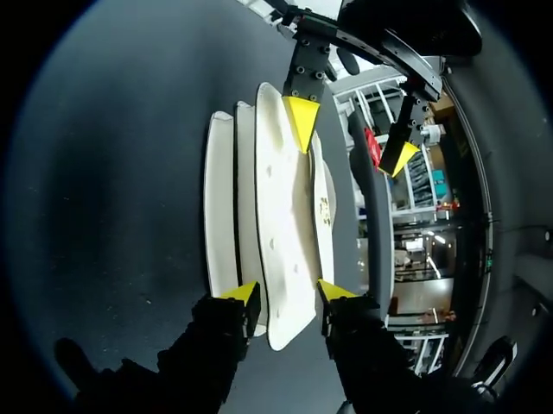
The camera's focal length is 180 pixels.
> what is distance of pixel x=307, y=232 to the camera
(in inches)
6.1 inches
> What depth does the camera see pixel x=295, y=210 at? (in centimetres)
14.9 centimetres
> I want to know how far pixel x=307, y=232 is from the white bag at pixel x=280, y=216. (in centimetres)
3.7 centimetres
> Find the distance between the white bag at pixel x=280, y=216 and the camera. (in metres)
0.129 metres
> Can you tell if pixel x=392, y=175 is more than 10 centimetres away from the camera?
Yes
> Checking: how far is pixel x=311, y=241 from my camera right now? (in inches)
6.2 inches
